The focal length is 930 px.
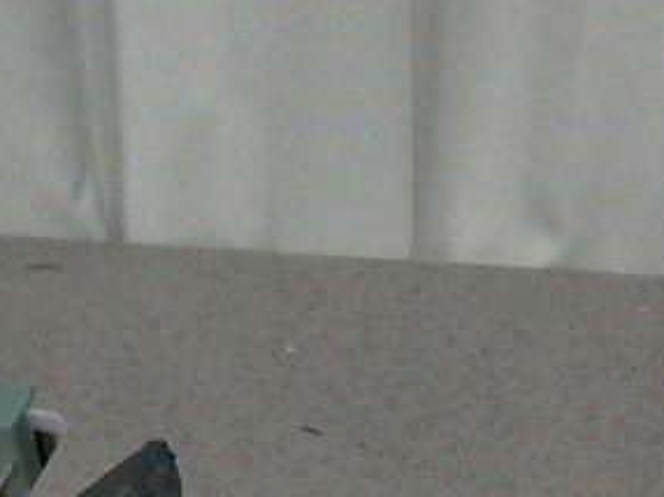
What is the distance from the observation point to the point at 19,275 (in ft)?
2.15

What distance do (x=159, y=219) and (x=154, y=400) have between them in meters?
0.19

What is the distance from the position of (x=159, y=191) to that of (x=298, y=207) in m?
0.10

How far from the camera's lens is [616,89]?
1.883ft

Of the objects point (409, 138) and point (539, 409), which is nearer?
point (539, 409)

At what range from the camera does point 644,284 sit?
0.63m

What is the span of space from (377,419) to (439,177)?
0.638 ft

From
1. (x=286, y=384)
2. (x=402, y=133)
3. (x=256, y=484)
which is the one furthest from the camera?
(x=402, y=133)

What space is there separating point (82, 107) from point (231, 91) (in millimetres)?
112

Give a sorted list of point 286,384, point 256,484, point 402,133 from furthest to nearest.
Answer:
1. point 402,133
2. point 286,384
3. point 256,484

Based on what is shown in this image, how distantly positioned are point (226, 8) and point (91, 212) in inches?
7.72

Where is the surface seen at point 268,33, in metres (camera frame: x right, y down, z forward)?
(-0.038, -0.134, 0.601)

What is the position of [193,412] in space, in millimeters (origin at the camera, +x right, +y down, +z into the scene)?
(-76, 92, 530)

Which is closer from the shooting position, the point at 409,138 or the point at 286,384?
the point at 286,384

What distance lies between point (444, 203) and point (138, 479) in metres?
0.57

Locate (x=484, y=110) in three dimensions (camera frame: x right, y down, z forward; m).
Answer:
(0.100, -0.090, 0.607)

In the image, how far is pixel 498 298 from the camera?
0.62m

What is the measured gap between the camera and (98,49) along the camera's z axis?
2.104ft

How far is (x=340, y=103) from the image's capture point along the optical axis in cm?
61.6

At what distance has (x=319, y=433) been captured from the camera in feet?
1.67

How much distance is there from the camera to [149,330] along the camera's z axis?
0.60 metres

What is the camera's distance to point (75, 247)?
68.7 centimetres

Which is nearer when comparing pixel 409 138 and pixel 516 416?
pixel 516 416
